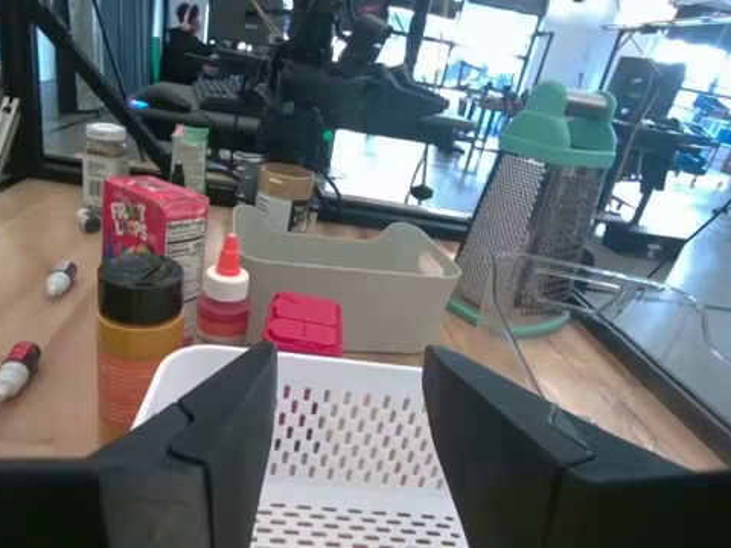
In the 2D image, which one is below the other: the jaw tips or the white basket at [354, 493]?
The white basket at [354, 493].

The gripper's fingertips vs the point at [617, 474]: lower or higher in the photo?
Higher.

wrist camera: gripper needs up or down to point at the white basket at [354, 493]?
Down.

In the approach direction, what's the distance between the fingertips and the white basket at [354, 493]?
13.0 cm.

